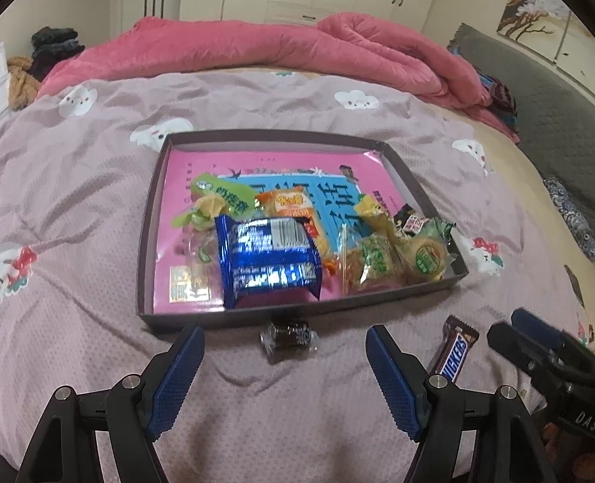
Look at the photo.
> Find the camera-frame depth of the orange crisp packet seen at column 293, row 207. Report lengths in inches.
Approximately 9.2 in.
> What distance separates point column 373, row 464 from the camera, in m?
Approximately 0.134 m.
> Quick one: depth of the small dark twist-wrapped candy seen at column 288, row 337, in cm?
Approximately 17.2 cm.
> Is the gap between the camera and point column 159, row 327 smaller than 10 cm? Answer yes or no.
No.
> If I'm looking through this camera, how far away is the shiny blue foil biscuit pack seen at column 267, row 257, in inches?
Approximately 6.7 in.
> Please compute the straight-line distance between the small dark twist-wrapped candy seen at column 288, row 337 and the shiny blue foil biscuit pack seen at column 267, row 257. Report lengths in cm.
Approximately 5.8 cm.
